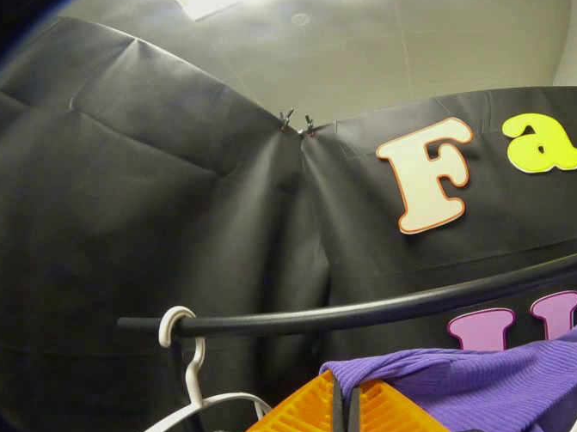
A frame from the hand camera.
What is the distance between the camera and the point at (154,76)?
The depth is 46.7 centimeters.
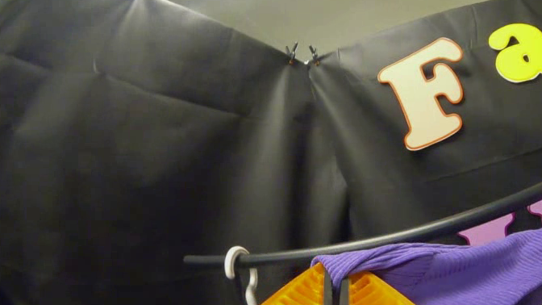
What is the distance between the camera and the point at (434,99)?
The depth is 55.3 centimeters.
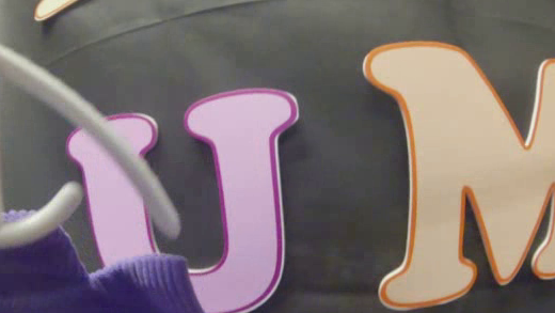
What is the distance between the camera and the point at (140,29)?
The depth is 39.6 centimeters.
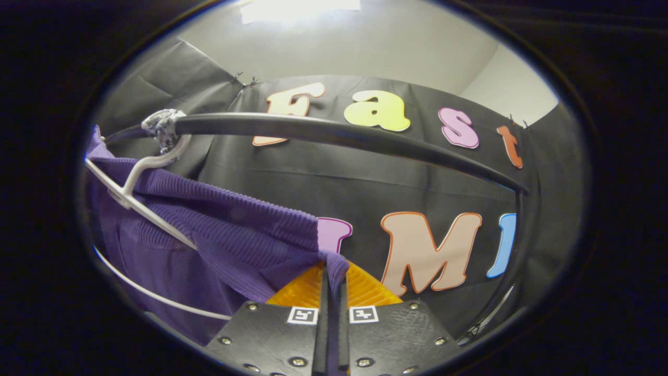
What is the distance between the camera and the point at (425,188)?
The depth is 43.2 centimeters.
